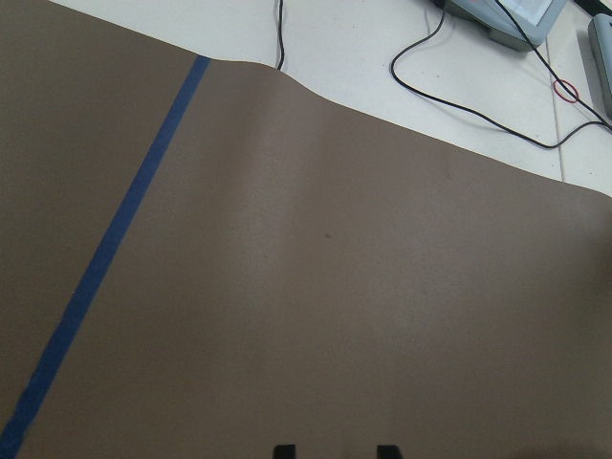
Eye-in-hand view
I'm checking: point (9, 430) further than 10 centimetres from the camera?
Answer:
Yes.
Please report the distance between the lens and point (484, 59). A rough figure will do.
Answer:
60 centimetres.
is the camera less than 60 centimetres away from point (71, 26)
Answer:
Yes.
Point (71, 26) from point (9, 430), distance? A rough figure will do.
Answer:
26 centimetres.
